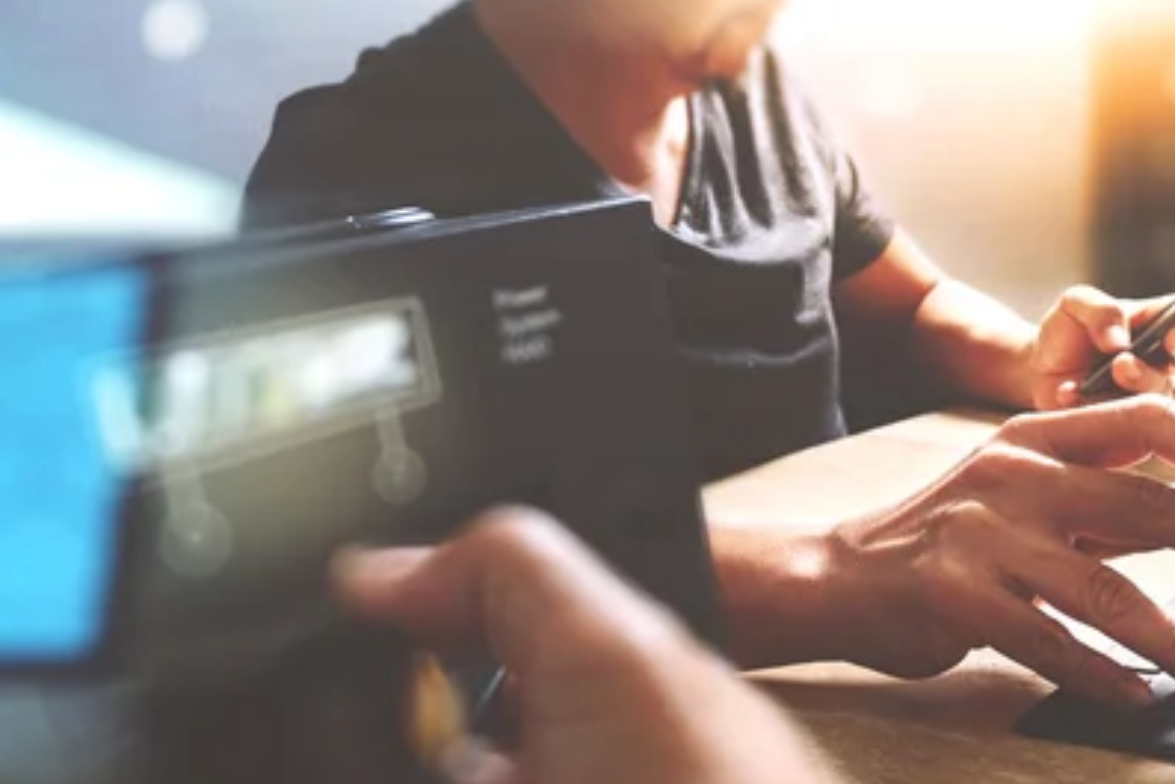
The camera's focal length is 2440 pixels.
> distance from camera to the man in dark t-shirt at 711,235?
It's roughly 1.55 m from the lens.
